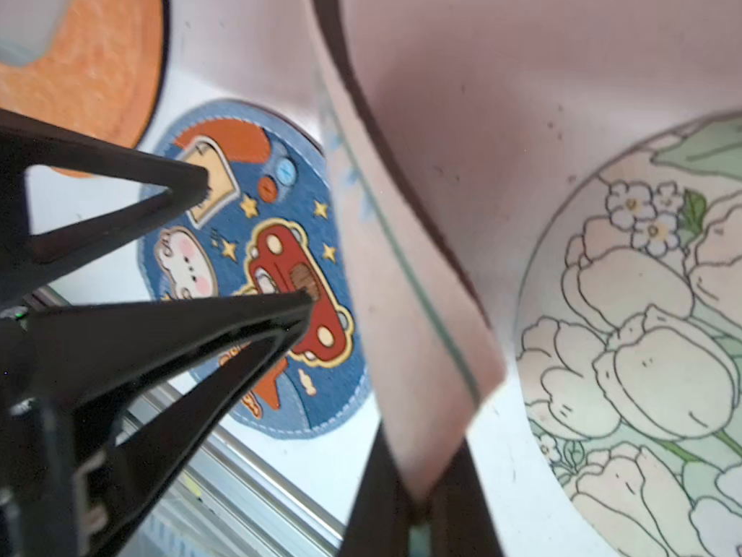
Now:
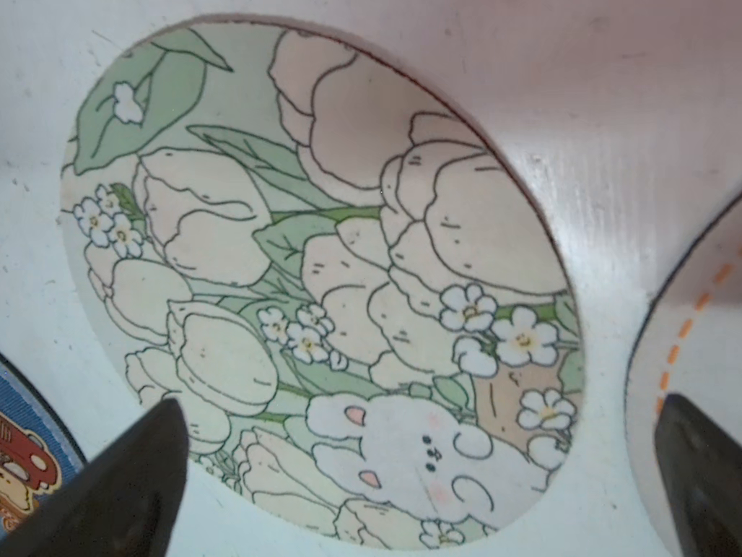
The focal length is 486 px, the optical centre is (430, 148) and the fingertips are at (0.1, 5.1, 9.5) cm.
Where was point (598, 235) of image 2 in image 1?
out of view
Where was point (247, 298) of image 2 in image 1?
out of view
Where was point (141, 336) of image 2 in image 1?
[583, 313]
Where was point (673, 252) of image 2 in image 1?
out of view
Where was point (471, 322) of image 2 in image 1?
out of view
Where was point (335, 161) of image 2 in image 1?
out of view
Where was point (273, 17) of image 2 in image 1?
out of view
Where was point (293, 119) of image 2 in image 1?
out of view
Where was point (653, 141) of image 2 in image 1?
out of view
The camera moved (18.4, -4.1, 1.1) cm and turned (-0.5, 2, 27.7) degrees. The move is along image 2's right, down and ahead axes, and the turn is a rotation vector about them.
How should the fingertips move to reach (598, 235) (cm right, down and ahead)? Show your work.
Same point in image 1: out of view, so can't triangulate
Depth by eye ≈ 11.7 cm
Right of the camera = (x − centre x) × depth ÷ focal length = (598 − 430) × 11.7 ÷ 486 = 4.0 cm
Down from the camera = (y − centre y) × depth ÷ focal length = (235 − 148) × 11.7 ÷ 486 = 2.1 cm
Offset = (right, down, depth) − fingertips = (4.0, 2.1, 11.7) − (0.1, 5.1, 9.5) = (3.9, -3.0, 2.2) cm
Between the fingers? no
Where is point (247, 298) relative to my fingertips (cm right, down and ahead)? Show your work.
Same point in image 1: out of view, so can't triangulate
Depth by eye ≈ 16.0 cm
Right of the camera ≈ -6.0 cm
Down from the camera ≈ 4.6 cm
Offset = (right, down, depth) − fingertips = (-6.0, 4.6, 16.0) − (0.1, 5.1, 9.5) = (-6.1, -0.5, 6.5) cm
Between the fingers? no
